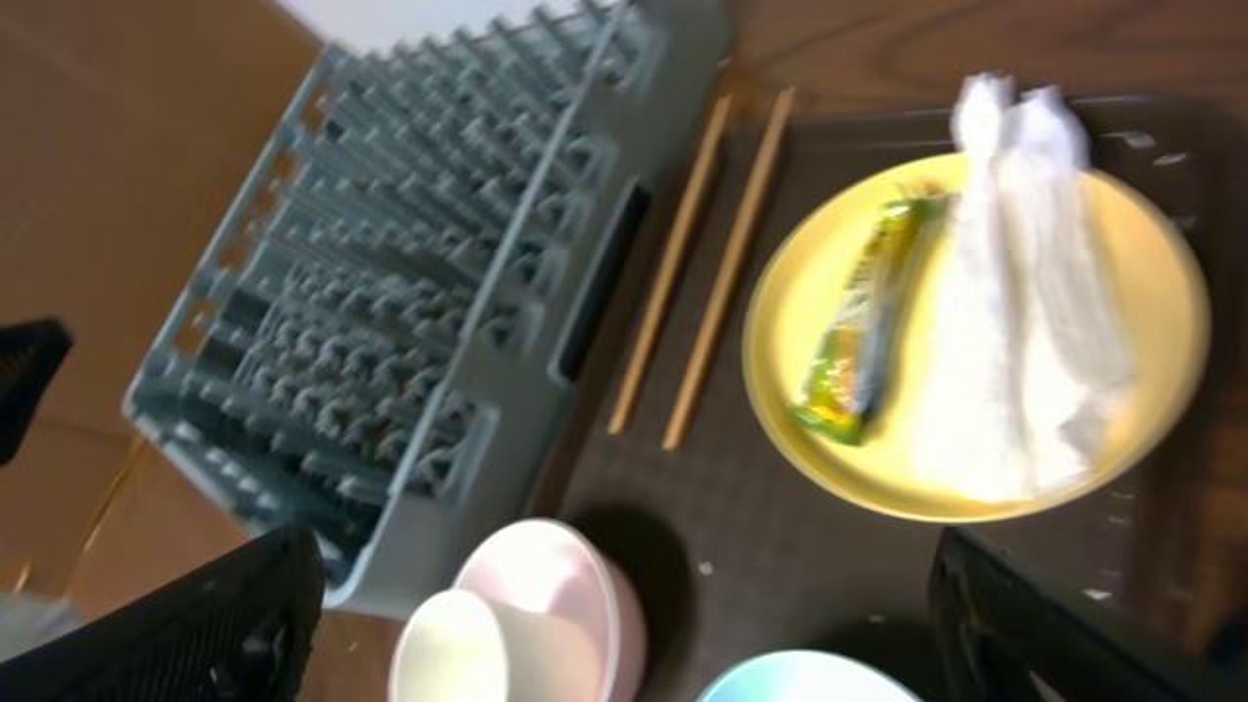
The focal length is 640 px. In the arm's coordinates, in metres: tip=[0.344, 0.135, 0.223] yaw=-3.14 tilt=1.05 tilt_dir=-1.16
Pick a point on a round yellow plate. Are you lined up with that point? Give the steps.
Round yellow plate: at (864, 474)
Spot straight below the gripper: (931, 650)
Offset right in the image ≈ -0.013 m
Offset up in the image ≈ 0.076 m
Image right, in the arm's axes = (cos(yaw), sin(yaw)) = (cos(-3.14), sin(-3.14)) = (-1.000, -0.002)
Image up, in the arm's axes = (-sin(yaw), cos(yaw)) = (0.002, -1.000)
Move = offset right × image right + offset up × image up = -0.013 × (-1.000, -0.002) + 0.076 × (0.002, -1.000) = (0.013, -0.076) m
Target = tip + move = (0.344, 0.135) + (0.013, -0.076) = (0.357, 0.059) m
Distance to move = √(0.013² + (-0.076)²) = 0.077 m
Lined up (within 0.02 m)? 0.077 ≥ 0.02, so no
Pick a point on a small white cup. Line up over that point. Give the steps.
Small white cup: at (482, 652)
Spot straight below the gripper: (931, 650)
Offset right in the image ≈ -0.174 m
Offset up in the image ≈ -0.001 m
Image right, in the arm's axes = (cos(yaw), sin(yaw)) = (cos(-3.14), sin(-3.14)) = (-1.000, -0.002)
Image up, in the arm's axes = (-sin(yaw), cos(yaw)) = (0.002, -1.000)
Move = offset right × image right + offset up × image up = -0.174 × (-1.000, -0.002) + (-0.001) × (0.002, -1.000) = (0.174, 0.001) m
Target = tip + move = (0.344, 0.135) + (0.174, 0.001) = (0.518, 0.136) m
Distance to move = √(0.174² + 0.001²) = 0.174 m
Lined up to begin with (within 0.02 m)? 0.174 ≥ 0.02, so no
